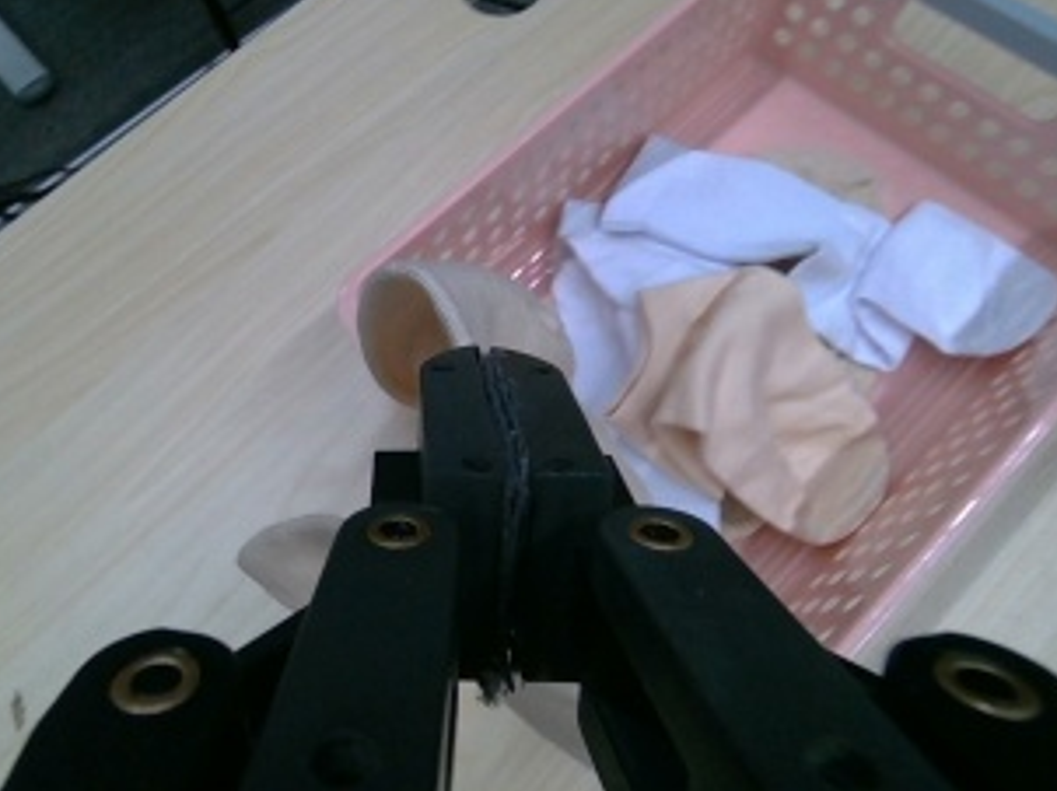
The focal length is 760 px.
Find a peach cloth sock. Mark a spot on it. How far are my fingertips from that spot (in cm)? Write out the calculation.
Where the fingertips would meet: pixel (485, 425), depth ≈ 11.4 cm
Peach cloth sock: pixel (743, 407), depth ≈ 29.7 cm
Ahead = object depth - fingertip depth = 29.7 - 11.4 = 18.3 cm
Right of the fingertips ≈ 11.7 cm
Down from the fingertips ≈ 0.5 cm
Straight-line distance = √(ahead² + right² + down²) = √(18.3² + 11.7² + 0.5²) = 21.7 cm
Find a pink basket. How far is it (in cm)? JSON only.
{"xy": [771, 68], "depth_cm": 41.0}
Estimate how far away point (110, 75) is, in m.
1.317
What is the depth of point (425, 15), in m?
0.452
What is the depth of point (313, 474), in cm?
35.4
